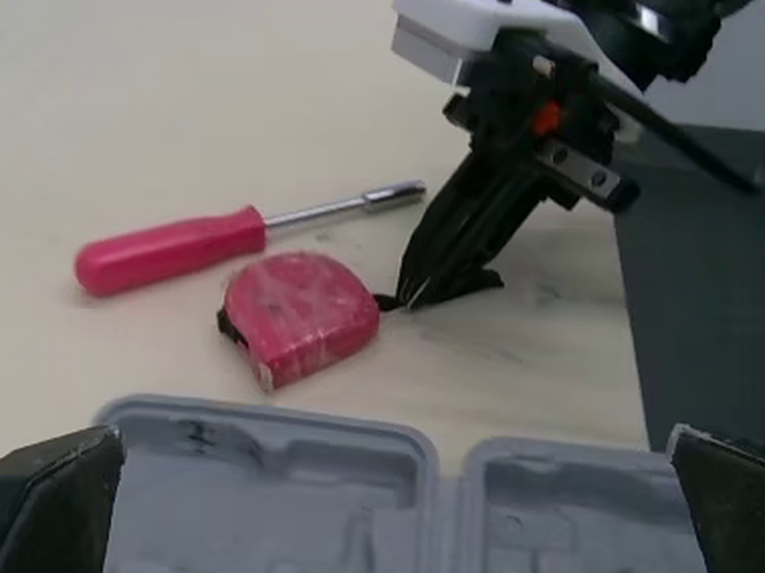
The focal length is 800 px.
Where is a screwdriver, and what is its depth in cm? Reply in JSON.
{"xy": [120, 263], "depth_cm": 34.0}
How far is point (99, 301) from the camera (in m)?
0.343
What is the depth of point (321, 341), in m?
0.305
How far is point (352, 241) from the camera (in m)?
0.370
